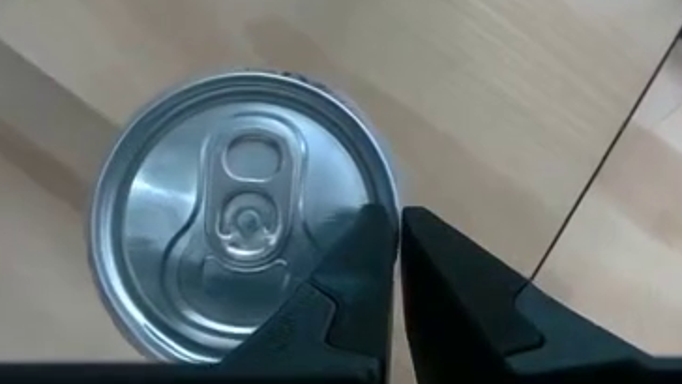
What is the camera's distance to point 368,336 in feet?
0.209

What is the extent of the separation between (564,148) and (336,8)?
0.108 meters

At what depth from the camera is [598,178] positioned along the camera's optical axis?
29.1 centimetres

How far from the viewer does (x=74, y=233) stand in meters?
0.267

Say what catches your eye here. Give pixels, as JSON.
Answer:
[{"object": "silver-topped can", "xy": [246, 218]}]

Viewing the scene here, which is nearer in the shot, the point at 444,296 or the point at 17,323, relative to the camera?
the point at 444,296

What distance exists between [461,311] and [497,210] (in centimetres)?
17.6

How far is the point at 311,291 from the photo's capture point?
7.4 centimetres

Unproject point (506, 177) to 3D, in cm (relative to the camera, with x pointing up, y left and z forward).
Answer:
(0.6, -6.6, 24.0)

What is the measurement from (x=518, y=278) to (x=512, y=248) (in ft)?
0.551

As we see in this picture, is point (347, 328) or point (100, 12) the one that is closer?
point (347, 328)

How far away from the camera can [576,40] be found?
0.245 m

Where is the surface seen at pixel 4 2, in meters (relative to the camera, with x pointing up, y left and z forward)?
(0.072, 0.127, 0.225)

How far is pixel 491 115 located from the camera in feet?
0.788

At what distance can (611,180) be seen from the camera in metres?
0.292

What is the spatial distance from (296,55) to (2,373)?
207 millimetres

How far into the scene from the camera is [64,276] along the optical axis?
0.873 ft

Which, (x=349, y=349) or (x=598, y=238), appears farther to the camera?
(x=598, y=238)
